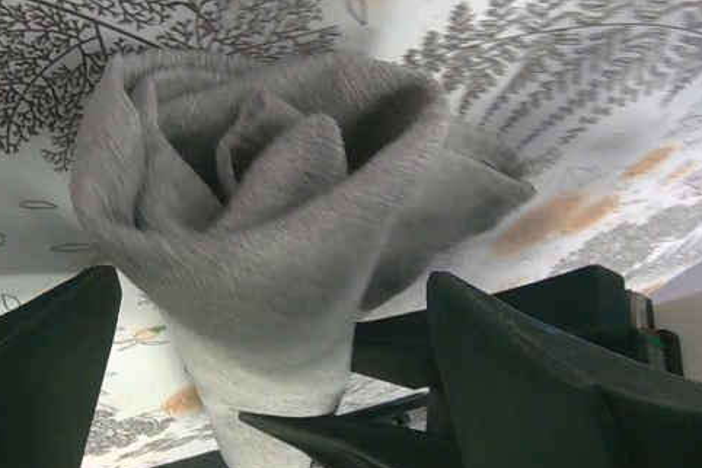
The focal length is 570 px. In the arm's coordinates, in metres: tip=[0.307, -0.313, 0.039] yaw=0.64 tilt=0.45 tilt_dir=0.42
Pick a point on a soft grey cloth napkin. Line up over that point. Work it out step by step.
Soft grey cloth napkin: pixel (268, 199)
Going straight down, the gripper lands at: (239, 220)
Error right in the image ≈ -0.003 m
Error up in the image ≈ 0.045 m
Image right, in the arm's axes = (cos(yaw), sin(yaw)) = (cos(0.64), sin(0.64)) = (0.802, 0.597)
Image up, in the arm's axes = (-sin(yaw), cos(yaw)) = (-0.597, 0.802)
Move = error right × image right + error up × image up = -0.003 × (0.802, 0.597) + 0.045 × (-0.597, 0.802) = (-0.029, 0.034) m
Target = tip + move = (0.307, -0.313) + (-0.029, 0.034) = (0.278, -0.279) m
Length of the move = √((-0.029)² + 0.034²) = 0.045 m
Already lined up (within 0.02 m)? 0.045 ≥ 0.02, so no
